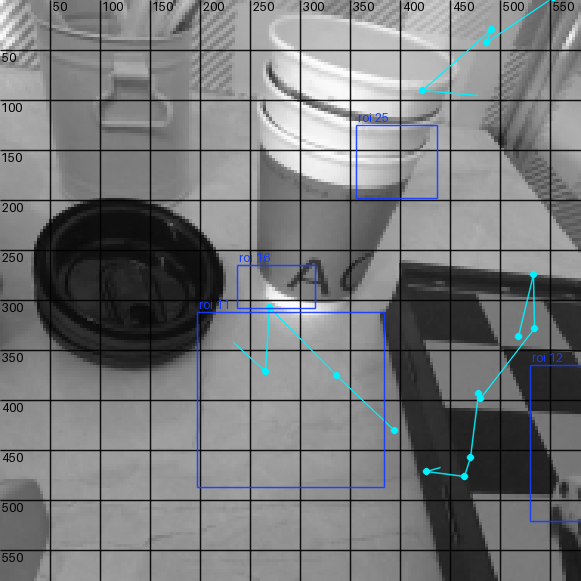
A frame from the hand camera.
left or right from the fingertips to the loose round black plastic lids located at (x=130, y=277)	left
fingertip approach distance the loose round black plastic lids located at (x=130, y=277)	18 cm
